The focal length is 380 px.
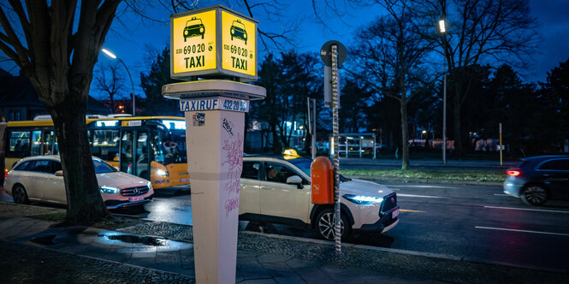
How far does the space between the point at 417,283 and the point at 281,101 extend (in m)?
41.8

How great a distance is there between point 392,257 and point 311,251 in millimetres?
1301

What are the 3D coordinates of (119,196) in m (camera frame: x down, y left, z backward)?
(1.50, 4.55, -10.38)

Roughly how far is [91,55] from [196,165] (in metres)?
6.26

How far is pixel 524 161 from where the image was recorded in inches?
457

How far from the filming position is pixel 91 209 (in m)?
8.49

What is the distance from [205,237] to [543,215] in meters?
9.47

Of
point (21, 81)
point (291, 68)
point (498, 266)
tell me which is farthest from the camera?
point (21, 81)

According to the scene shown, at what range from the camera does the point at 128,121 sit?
1504cm

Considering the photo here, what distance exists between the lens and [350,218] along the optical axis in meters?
7.21

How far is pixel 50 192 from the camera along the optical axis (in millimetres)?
11070

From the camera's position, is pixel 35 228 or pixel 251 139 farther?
pixel 251 139

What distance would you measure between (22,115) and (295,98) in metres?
37.5

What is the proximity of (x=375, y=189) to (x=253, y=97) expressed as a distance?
14.4 feet

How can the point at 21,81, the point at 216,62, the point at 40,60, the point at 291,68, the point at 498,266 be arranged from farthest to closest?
the point at 21,81 > the point at 291,68 > the point at 40,60 > the point at 498,266 > the point at 216,62

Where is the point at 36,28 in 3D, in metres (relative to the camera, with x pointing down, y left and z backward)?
(-2.34, 5.12, -7.77)

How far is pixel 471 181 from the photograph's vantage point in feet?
53.6

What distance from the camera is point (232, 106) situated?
12.2 feet

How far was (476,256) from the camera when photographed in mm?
6418

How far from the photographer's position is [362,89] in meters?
57.0

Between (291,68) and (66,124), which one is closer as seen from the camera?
(66,124)

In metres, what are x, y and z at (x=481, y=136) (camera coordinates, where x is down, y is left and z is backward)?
(-0.68, -23.98, -45.88)

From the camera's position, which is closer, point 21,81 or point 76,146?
point 76,146
